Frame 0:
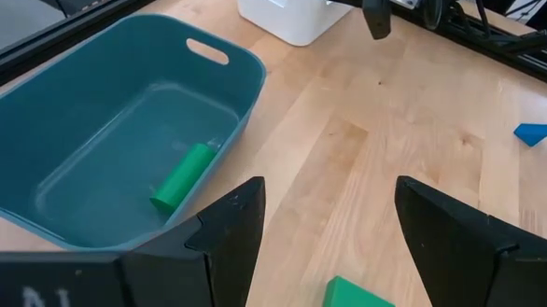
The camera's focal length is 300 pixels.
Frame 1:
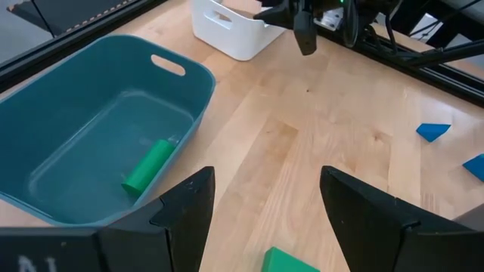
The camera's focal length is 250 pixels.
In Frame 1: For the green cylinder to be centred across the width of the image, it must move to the right.
